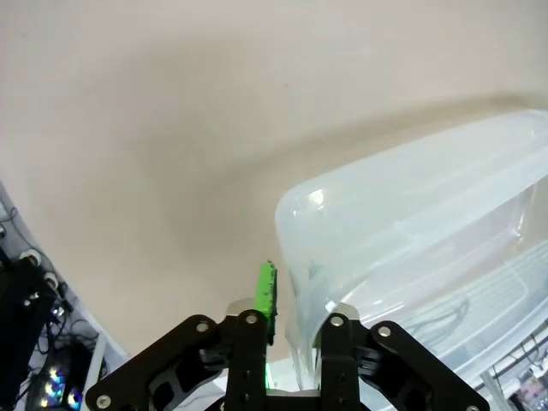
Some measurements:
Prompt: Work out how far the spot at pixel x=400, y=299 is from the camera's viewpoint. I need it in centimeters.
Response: 26.3 centimeters.

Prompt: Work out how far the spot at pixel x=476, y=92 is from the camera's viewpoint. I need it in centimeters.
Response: 20.2 centimeters.

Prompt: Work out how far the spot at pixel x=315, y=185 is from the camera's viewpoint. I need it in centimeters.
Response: 21.8 centimeters.

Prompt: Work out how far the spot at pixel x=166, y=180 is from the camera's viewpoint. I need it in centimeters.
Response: 20.3 centimeters.

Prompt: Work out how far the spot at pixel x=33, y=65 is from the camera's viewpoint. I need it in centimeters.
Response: 14.6 centimeters.

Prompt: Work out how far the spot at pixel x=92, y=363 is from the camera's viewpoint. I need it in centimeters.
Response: 126.7 centimeters.

